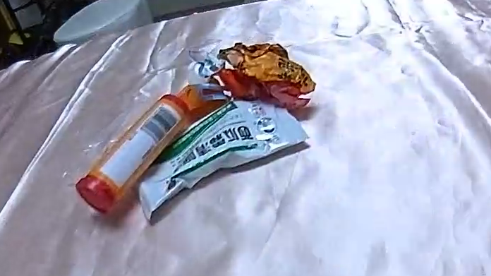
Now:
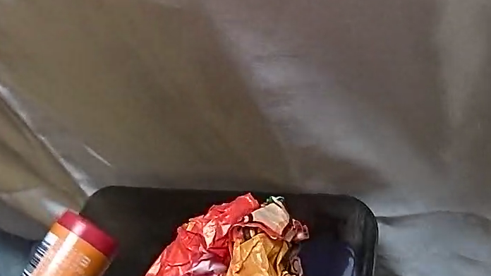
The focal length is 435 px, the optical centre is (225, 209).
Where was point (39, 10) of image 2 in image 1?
out of view
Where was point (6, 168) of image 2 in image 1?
out of view
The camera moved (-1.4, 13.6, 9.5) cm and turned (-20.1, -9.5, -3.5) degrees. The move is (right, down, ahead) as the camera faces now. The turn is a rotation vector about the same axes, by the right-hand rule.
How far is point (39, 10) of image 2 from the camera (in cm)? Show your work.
Same point in image 1: out of view, so can't triangulate
Depth by eye ≈ 16.5 cm
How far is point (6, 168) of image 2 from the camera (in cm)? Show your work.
Same point in image 1: out of view, so can't triangulate
Depth by eye ≈ 32.7 cm
